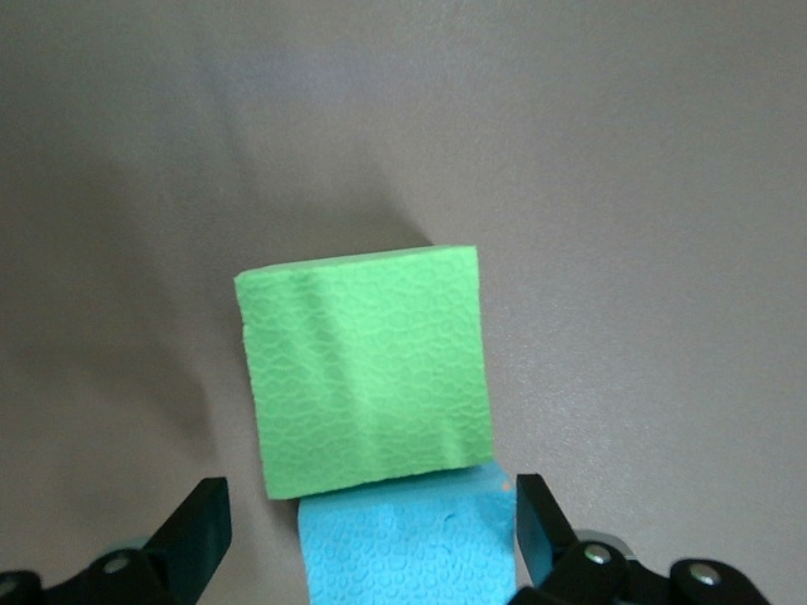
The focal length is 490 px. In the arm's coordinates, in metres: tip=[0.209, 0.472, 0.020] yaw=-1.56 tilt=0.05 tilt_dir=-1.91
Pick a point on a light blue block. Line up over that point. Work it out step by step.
Light blue block: at (426, 538)
Going straight down, the gripper lands at: (374, 482)
Offset right in the image: about 0.015 m
Offset up in the image: about -0.001 m
Image right, in the arm's axes = (cos(yaw), sin(yaw)) = (cos(-1.56), sin(-1.56)) = (0.011, -1.000)
Image up, in the arm's axes = (-sin(yaw), cos(yaw)) = (1.000, 0.011)
Move = offset right * image right + offset up * image up = 0.015 * (0.011, -1.000) + (-0.001) * (1.000, 0.011) = (-0.001, -0.015) m
New position = tip + move = (0.209, 0.472) + (-0.001, -0.015) = (0.208, 0.457) m
Length of the move = sqrt((-0.001)^2 + (-0.015)^2) = 0.015 m
Already lined up (within 0.02 m)? 0.015 < 0.02, so yes
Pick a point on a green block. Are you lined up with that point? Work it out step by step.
Green block: at (366, 359)
Going straight down, the gripper lands at: (374, 482)
Offset right in the image: about 0.000 m
Offset up in the image: about 0.050 m
Image right, in the arm's axes = (cos(yaw), sin(yaw)) = (cos(-1.56), sin(-1.56)) = (0.011, -1.000)
Image up, in the arm's axes = (-sin(yaw), cos(yaw)) = (1.000, 0.011)
Move = offset right * image right + offset up * image up = 0.000 * (0.011, -1.000) + 0.050 * (1.000, 0.011) = (0.050, 0.001) m
New position = tip + move = (0.209, 0.472) + (0.050, 0.001) = (0.259, 0.473) m
Length of the move = sqrt(0.050^2 + 0.001^2) = 0.050 m
Lined up (within 0.02 m)? 0.050 >= 0.02, so no
